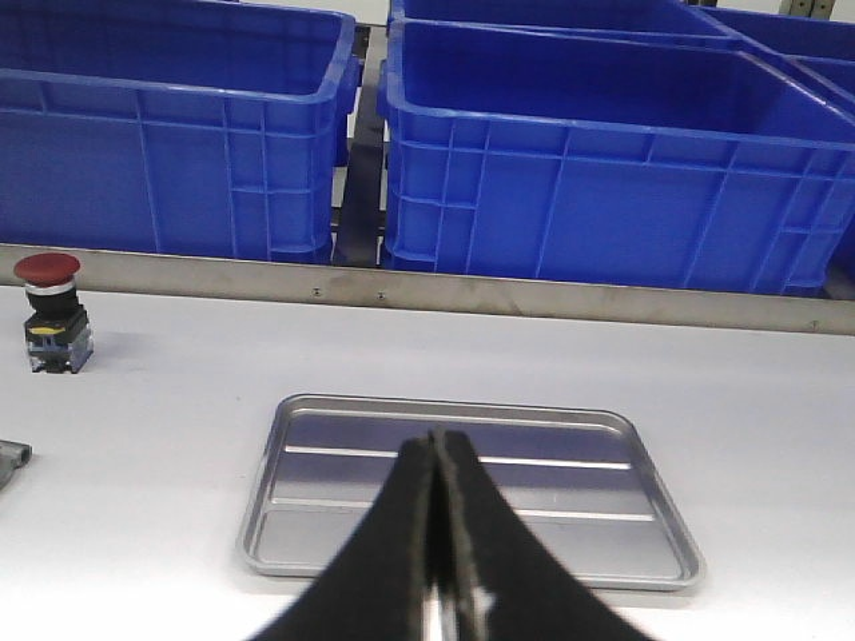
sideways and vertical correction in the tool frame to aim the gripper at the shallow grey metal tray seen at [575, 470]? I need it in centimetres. 8.9 to the right / 16.9 down
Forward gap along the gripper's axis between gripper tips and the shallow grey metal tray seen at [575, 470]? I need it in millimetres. 250
